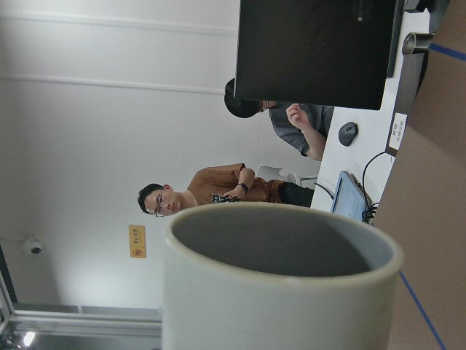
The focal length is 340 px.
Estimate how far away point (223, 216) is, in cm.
15.6
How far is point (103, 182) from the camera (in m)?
2.929
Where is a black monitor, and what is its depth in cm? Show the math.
Location: (308, 51)
Opposite edges: (238, 45), (388, 55)
Span in the image = √((388 − 238)² + (55 − 45)²) = 150 px
Physical span ≈ 31.7 cm
Distance from the camera = focal length × physical span ÷ span in the image = 340 × 31.7 ÷ 150 = 71.9 cm
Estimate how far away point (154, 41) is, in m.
2.422
